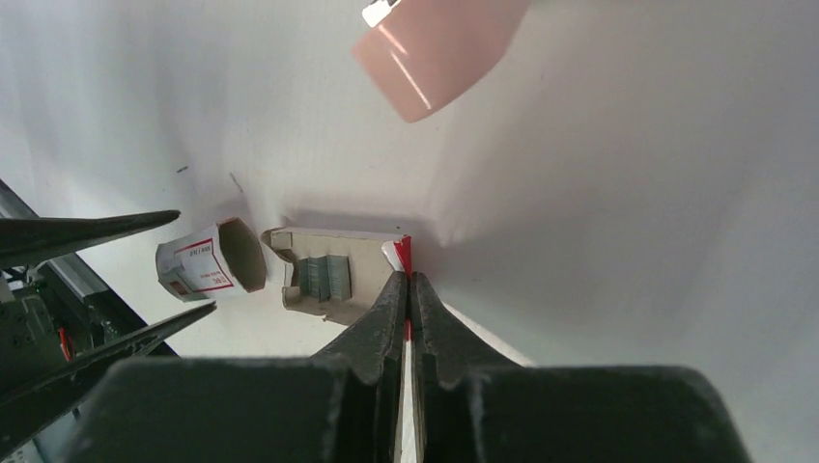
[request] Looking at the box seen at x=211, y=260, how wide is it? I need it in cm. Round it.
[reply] 4 cm.
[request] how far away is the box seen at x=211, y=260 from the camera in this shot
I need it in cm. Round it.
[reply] 20 cm.
